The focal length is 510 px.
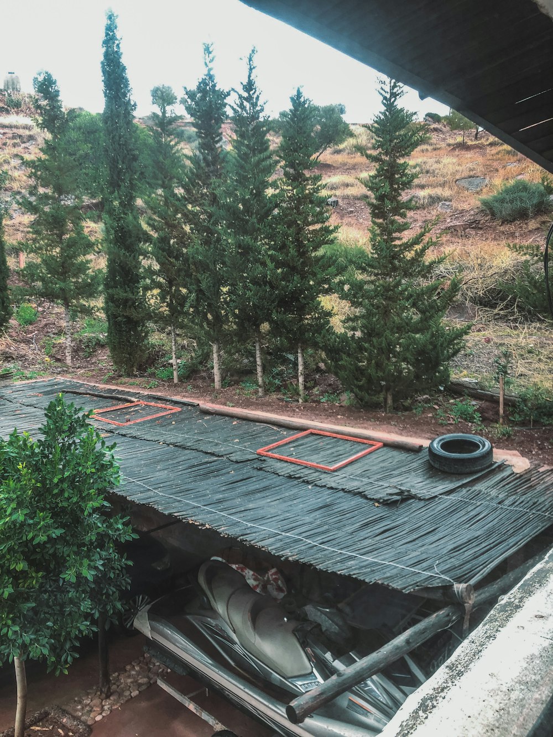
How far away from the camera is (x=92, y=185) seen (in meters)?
18.9

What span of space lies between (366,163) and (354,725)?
34169 mm

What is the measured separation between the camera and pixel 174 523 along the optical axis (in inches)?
257

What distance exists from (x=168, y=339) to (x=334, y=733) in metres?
14.0

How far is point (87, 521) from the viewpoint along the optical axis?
429 centimetres

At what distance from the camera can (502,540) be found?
3.83m

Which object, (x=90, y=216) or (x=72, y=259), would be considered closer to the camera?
(x=72, y=259)

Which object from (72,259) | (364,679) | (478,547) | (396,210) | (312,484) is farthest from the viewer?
(72,259)

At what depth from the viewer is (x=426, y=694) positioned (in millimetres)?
1688

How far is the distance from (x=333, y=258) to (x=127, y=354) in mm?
7181

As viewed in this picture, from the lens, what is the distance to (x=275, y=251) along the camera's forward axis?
1012cm

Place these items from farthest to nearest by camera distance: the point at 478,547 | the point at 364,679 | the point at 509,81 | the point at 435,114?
the point at 435,114, the point at 478,547, the point at 364,679, the point at 509,81

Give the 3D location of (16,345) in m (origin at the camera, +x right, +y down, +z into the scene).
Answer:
(-8.58, -0.77, 16.91)

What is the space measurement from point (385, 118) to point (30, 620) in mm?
9237

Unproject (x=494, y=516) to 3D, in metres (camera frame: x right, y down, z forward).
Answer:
(1.81, 1.23, 4.25)

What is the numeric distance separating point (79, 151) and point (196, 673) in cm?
1661

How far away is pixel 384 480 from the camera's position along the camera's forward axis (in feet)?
16.9

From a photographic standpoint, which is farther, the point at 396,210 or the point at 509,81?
the point at 396,210

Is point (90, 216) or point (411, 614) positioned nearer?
point (411, 614)

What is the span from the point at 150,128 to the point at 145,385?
9750 mm

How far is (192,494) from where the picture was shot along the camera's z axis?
16.4 ft

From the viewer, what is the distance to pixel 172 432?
7.10 metres

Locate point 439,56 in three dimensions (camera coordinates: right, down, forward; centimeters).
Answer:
(67, -127, 208)
